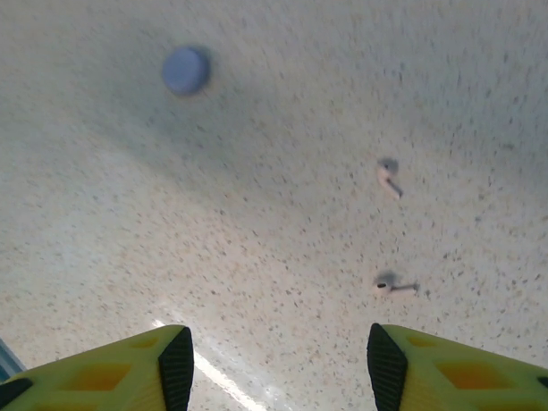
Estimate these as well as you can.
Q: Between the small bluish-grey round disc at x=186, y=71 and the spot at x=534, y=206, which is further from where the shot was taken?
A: the small bluish-grey round disc at x=186, y=71
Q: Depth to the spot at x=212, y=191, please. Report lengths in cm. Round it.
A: 34 cm
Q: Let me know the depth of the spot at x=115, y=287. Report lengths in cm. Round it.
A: 35 cm
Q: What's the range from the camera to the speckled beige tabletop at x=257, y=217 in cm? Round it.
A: 32 cm
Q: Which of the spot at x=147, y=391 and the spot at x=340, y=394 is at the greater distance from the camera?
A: the spot at x=340, y=394
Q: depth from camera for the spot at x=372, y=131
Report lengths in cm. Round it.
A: 30 cm
